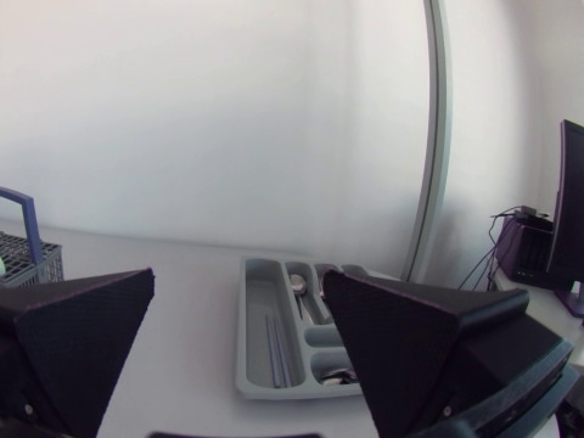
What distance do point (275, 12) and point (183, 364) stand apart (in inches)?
35.96

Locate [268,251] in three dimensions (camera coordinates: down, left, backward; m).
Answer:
(0.099, 0.071, -0.840)

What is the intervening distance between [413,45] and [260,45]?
58.1 centimetres

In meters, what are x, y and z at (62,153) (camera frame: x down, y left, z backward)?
(-0.196, 0.690, -0.613)

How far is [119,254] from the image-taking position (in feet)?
1.956

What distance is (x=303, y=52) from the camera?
0.734 meters

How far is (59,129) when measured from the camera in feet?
1.935

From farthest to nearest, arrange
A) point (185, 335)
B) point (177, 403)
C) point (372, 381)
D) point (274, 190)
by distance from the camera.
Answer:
1. point (274, 190)
2. point (185, 335)
3. point (177, 403)
4. point (372, 381)

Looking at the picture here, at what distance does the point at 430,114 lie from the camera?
0.654 m

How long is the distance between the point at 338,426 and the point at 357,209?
2.352 feet

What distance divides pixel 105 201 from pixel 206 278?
42.0 centimetres

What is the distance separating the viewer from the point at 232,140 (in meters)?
0.749

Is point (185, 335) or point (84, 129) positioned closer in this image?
point (185, 335)

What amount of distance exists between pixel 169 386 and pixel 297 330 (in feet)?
0.624

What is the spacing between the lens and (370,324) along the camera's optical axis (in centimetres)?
7.6

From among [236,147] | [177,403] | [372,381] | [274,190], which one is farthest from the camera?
[274,190]

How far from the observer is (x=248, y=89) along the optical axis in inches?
28.48

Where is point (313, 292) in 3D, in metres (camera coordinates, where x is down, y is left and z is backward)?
(0.145, -0.045, -0.537)

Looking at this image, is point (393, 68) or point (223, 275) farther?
point (393, 68)

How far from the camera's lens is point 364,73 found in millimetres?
797

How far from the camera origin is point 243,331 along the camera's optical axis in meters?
0.353

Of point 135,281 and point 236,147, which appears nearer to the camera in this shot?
point 135,281

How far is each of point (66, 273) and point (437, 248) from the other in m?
1.247
